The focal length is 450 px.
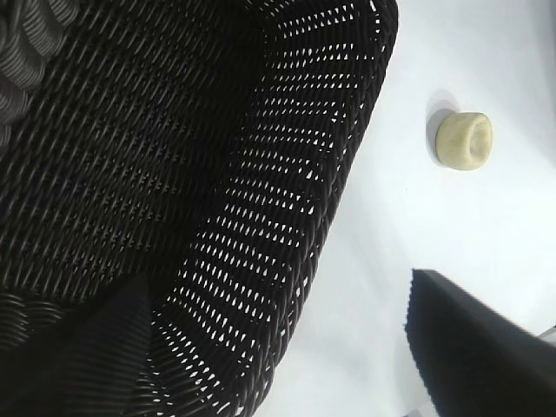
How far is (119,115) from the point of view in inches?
11.54

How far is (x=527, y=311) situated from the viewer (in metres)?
0.648

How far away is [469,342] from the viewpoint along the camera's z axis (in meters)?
0.086

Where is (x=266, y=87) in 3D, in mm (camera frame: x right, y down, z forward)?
(-13, -83, 341)

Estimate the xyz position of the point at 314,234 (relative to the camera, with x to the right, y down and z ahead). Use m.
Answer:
(0.018, 0.022, 0.259)

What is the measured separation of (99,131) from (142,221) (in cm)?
6.5

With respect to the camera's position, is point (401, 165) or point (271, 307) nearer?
point (271, 307)

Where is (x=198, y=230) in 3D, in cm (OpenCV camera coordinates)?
(-6.2, 2.5, 32.9)

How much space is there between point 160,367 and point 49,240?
104 millimetres

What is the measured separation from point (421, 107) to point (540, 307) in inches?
15.74

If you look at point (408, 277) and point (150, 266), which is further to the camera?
point (408, 277)

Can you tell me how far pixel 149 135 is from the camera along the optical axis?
30.5 cm

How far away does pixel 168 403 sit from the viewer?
23.1cm

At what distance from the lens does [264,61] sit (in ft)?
1.149

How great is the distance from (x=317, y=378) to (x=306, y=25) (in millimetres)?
314

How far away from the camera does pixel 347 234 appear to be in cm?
43.4

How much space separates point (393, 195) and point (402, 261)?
0.075 m

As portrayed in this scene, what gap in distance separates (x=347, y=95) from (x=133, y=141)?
0.471 ft

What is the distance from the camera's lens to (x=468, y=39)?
50.4cm

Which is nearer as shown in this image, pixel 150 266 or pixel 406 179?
pixel 150 266

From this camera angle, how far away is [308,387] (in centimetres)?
42.3
